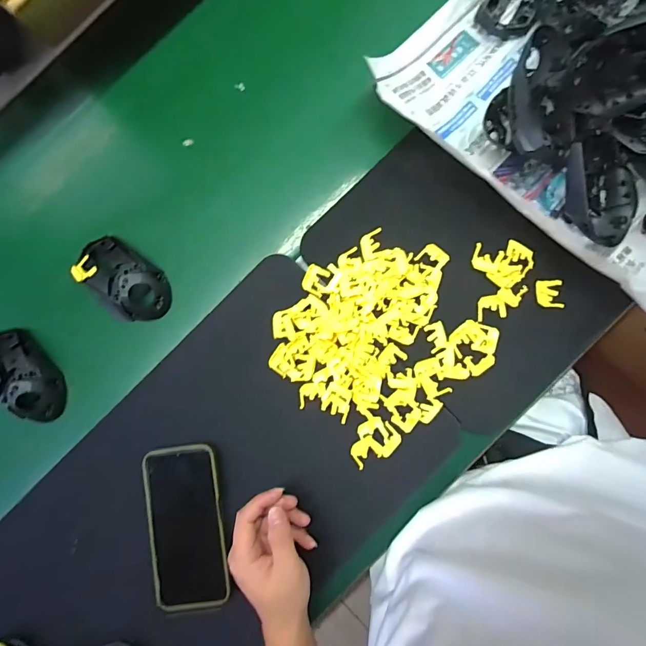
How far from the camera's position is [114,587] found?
43.4 cm

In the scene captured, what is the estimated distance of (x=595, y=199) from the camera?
16.82 inches

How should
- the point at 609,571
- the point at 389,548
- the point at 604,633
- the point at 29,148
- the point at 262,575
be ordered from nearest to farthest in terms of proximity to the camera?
the point at 604,633 < the point at 609,571 < the point at 262,575 < the point at 389,548 < the point at 29,148

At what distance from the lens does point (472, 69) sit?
1.448 ft

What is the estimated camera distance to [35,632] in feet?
1.393

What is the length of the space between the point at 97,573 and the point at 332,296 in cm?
40.3

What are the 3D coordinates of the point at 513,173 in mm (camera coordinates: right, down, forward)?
(208, -164, 428)

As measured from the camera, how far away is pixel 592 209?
429 millimetres

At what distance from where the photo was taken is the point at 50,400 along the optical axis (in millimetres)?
440

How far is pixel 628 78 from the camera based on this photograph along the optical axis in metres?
0.387

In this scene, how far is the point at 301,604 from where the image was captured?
36.7 cm

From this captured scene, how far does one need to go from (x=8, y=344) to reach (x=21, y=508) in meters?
0.180

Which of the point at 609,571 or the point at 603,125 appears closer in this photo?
the point at 609,571

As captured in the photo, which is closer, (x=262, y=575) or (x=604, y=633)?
(x=604, y=633)

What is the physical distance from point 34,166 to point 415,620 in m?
0.633

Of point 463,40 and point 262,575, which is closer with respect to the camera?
point 262,575

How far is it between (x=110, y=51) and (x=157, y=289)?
39.3 cm

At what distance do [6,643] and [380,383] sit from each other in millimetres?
480

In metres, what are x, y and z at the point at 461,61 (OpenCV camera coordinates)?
(0.158, -0.298, 0.447)

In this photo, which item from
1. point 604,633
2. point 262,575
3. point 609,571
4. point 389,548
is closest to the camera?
point 604,633

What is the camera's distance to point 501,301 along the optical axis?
0.421 meters

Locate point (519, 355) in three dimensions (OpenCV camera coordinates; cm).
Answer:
(21.1, 3.5, 42.2)

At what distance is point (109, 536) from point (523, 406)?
48.2cm
